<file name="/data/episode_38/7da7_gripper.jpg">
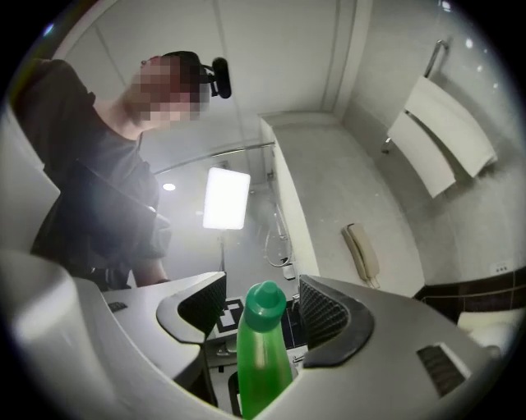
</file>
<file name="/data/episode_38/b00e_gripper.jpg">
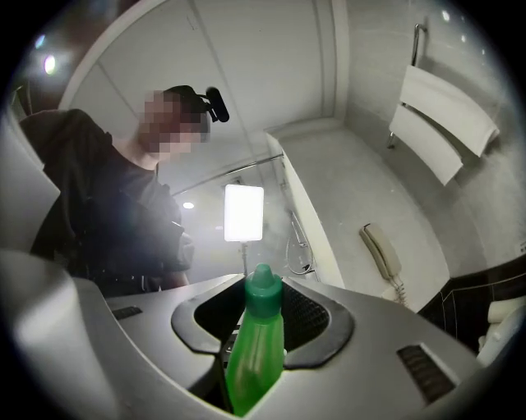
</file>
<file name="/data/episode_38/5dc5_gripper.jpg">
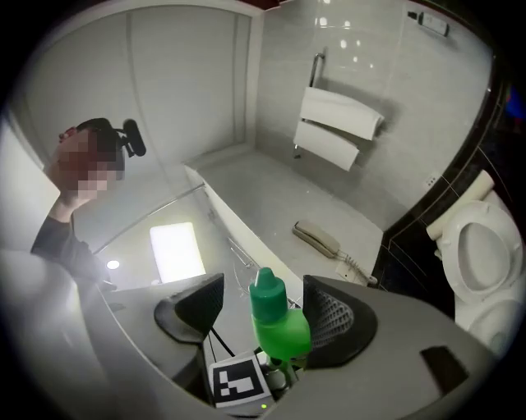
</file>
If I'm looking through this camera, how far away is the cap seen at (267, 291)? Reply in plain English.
I'd estimate 8.5 cm.

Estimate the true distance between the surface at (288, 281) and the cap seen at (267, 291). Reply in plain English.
About 53.4 cm apart.

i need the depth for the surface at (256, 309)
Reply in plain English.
Around 8.5 cm.

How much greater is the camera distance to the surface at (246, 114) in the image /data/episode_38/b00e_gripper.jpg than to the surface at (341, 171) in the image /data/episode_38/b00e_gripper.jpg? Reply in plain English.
Roughly 12.9 cm.

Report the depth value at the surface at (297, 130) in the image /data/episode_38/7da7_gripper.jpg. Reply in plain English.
Depth: 74.3 cm.

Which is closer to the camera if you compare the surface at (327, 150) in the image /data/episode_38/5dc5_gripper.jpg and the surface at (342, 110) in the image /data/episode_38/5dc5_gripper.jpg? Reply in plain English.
I'd say the surface at (342, 110) in the image /data/episode_38/5dc5_gripper.jpg.

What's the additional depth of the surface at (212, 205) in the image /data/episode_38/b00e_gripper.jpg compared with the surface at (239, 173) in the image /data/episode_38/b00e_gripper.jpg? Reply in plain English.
Looks like 29.0 cm.

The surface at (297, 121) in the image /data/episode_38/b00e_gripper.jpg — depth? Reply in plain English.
It's roughly 81.5 cm from the lens.

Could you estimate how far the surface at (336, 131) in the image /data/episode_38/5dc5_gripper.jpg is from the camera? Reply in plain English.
53.3 cm, roughly.

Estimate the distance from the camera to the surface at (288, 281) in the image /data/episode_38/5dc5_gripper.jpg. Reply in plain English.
Maybe 53.4 cm.

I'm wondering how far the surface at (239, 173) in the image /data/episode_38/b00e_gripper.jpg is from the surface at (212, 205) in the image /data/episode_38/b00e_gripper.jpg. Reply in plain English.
Around 56.4 cm, point to point.

